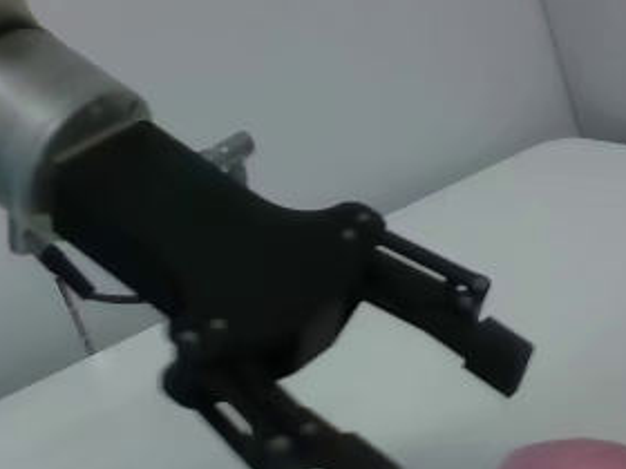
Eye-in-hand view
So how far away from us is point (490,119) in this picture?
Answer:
92.5 cm.
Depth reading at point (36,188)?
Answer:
41.1 cm.
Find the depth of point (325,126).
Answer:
88.5 cm.
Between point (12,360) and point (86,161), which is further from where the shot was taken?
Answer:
Point (12,360).
